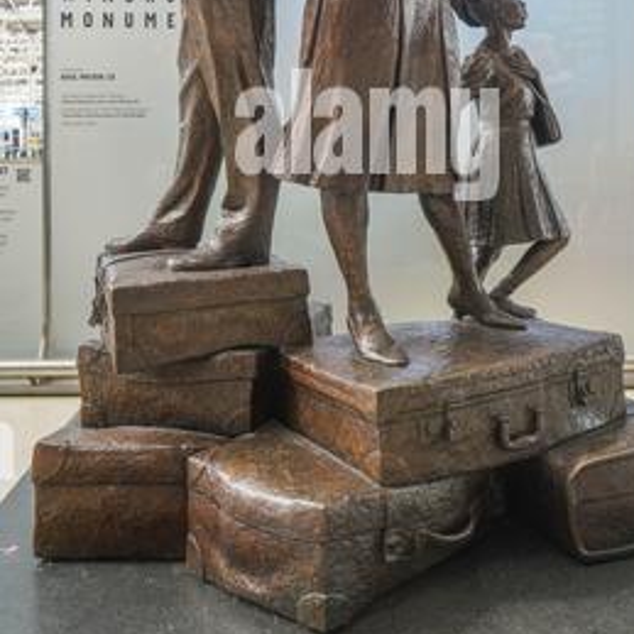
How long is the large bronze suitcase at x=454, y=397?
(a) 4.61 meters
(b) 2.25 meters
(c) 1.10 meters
c
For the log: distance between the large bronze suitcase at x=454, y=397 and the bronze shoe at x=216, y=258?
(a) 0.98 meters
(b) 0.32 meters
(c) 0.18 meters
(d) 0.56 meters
a
